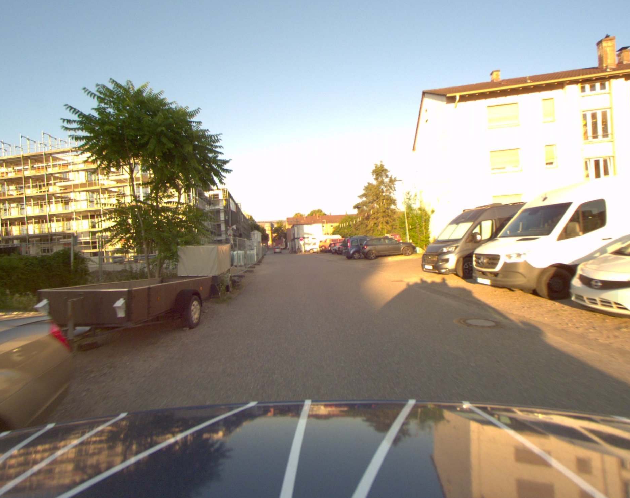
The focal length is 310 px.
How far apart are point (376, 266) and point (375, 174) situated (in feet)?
188

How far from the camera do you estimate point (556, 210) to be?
278 inches

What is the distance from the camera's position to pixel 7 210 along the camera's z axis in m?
37.4

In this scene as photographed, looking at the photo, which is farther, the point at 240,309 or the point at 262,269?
the point at 262,269

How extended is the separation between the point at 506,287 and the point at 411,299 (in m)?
2.38

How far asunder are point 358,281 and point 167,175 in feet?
26.0

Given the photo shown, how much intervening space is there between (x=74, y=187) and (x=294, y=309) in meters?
34.6

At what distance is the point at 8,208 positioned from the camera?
123 feet

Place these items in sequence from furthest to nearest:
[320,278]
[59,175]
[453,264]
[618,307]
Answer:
[59,175]
[320,278]
[453,264]
[618,307]

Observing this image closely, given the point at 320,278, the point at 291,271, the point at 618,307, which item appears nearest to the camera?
the point at 618,307

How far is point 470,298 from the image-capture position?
8316 millimetres

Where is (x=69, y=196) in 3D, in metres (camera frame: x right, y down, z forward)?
(-26.80, -5.72, 32.88)

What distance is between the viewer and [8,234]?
3728cm

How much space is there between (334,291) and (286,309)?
2.77m

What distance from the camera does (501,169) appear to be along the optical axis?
1912cm

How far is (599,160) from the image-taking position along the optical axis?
18.1 meters

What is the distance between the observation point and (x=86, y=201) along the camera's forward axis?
107 ft

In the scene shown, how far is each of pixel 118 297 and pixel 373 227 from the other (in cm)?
6956

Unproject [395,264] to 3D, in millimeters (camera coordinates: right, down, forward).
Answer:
(4648, 890, 17877)

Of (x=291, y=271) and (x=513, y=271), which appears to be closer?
(x=513, y=271)

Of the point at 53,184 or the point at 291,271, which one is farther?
the point at 53,184

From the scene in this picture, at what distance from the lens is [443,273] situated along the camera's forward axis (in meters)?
10.7

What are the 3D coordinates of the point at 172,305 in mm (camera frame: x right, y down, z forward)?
(-2556, 1011, 5479)
